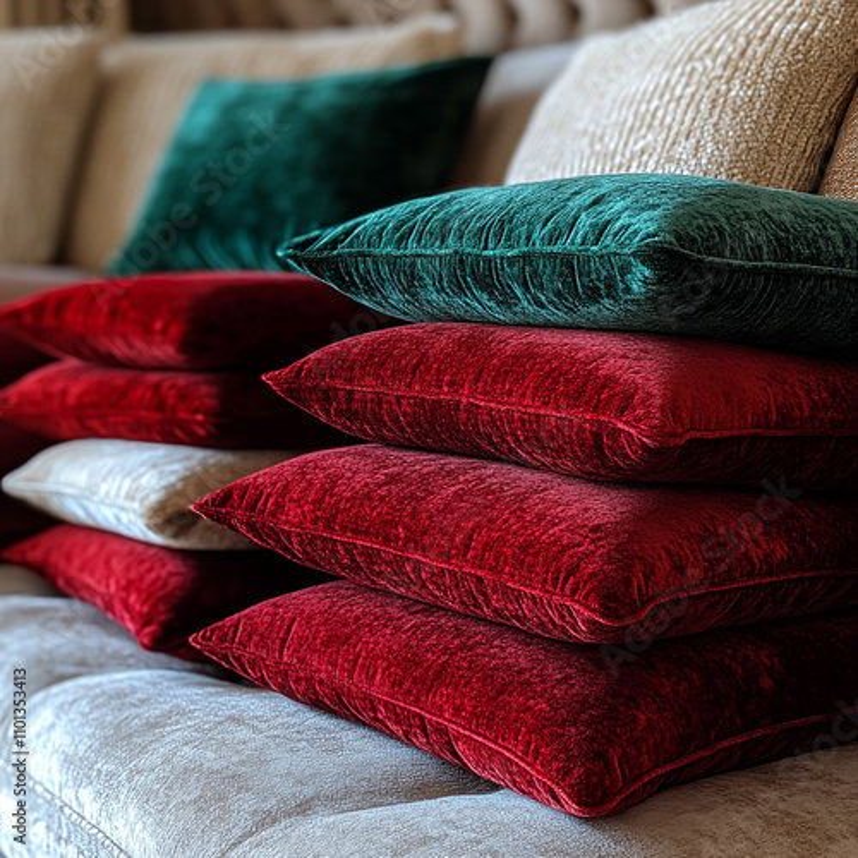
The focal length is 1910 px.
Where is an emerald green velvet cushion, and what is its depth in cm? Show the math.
Position in the image: (299, 162)
Edges: (110, 268), (481, 86)
Span in pixels = sqrt((481 - 110)^2 + (268 - 86)^2) = 413 px
Real span: about 50.0 cm
Depth = focal length * real span / span in pixels = 1910 * 50.0 / 413 = 231.2 cm
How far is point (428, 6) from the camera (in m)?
2.893
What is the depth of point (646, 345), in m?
1.485
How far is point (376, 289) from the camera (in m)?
1.612
